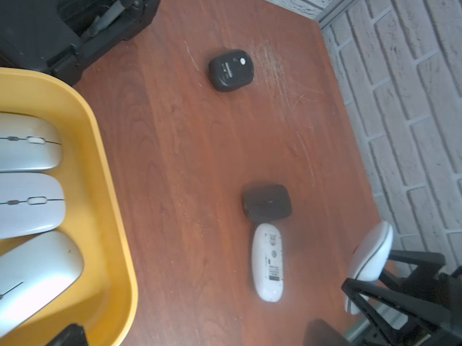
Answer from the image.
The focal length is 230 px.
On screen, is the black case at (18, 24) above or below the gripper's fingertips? above
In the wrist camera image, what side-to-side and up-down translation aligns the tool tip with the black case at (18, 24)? 16.6 centimetres left, 12.4 centimetres up
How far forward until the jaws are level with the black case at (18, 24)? roughly 19.8 centimetres
